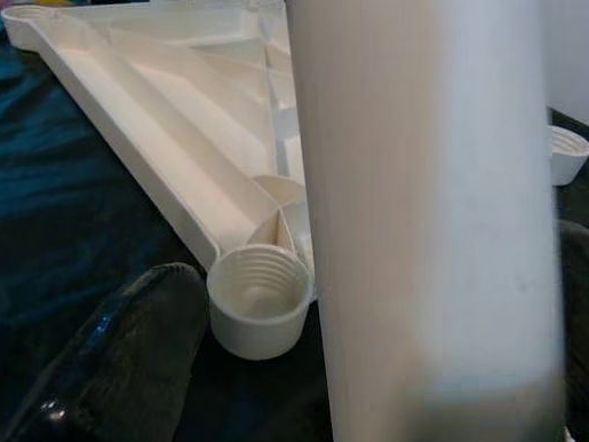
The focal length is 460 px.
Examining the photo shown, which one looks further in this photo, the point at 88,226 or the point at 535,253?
the point at 88,226

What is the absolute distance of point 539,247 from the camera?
0.07 meters

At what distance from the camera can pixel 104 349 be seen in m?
0.07

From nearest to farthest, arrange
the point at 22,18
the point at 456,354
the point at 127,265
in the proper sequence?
the point at 456,354, the point at 127,265, the point at 22,18

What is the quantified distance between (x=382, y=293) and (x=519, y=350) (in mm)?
21

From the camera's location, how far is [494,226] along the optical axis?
62 millimetres

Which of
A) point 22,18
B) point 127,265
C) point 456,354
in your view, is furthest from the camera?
point 22,18

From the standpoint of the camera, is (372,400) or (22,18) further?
(22,18)

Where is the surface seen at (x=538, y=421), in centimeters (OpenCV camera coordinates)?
(3.5, 2.8, 6.6)

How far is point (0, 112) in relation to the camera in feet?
1.28

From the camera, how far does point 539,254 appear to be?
6.6cm

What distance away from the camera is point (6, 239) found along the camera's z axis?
0.28 metres

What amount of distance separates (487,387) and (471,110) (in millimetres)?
37

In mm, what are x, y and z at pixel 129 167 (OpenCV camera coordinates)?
(-123, -40, 344)

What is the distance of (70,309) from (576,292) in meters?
0.25

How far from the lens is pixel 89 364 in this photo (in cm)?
6.3

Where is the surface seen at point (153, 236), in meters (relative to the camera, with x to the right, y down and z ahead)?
(-0.093, 0.010, 0.308)

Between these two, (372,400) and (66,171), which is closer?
(372,400)

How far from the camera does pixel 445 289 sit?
0.06 meters

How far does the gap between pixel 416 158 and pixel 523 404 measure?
37mm

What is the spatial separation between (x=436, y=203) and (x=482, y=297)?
1.4cm

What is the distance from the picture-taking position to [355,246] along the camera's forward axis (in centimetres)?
6.6

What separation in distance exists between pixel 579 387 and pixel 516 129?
38 mm
